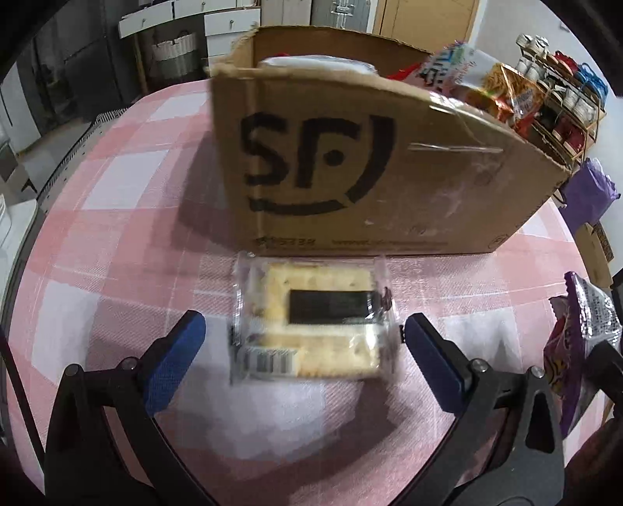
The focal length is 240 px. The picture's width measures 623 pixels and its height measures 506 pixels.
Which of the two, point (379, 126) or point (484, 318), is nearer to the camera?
point (379, 126)

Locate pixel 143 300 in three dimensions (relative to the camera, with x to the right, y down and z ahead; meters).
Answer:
(-0.127, 0.044, 0.154)

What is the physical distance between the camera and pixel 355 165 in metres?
0.109

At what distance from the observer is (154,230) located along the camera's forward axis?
190mm

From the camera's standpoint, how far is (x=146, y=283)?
16.2 cm

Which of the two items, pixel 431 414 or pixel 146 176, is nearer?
pixel 431 414

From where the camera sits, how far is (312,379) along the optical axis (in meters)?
0.137

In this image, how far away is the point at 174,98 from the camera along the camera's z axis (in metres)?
0.354

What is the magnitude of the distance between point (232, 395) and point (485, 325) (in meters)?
0.212

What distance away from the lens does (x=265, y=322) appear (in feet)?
0.456

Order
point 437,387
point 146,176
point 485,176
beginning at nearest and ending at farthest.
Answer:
point 437,387 → point 485,176 → point 146,176

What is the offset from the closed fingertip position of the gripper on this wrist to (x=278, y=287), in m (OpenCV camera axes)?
(-0.017, -0.007, 0.020)

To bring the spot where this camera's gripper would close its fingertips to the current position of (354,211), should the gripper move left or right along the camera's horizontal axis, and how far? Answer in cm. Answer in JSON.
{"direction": "right", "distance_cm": 2.9}

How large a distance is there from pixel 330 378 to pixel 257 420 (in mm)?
56

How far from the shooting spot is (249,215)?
13.8 cm

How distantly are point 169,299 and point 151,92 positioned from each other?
2.607 metres

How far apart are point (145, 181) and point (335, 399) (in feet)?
0.927

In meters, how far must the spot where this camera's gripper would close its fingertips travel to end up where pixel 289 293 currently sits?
0.021

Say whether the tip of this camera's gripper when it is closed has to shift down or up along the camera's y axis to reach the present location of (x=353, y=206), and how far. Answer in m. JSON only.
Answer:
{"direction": "up", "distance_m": 0.056}

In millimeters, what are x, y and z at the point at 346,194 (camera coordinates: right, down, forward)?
(22, -27, 125)

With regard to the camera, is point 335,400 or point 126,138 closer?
point 335,400

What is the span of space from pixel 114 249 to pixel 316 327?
19.7 centimetres

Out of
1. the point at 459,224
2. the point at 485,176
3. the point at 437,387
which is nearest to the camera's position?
the point at 437,387

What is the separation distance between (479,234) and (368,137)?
0.145m

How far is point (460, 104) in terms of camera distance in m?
0.077

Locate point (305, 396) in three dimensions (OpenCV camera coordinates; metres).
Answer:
(0.000, 0.097, 0.131)

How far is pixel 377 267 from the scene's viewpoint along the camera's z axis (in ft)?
0.598
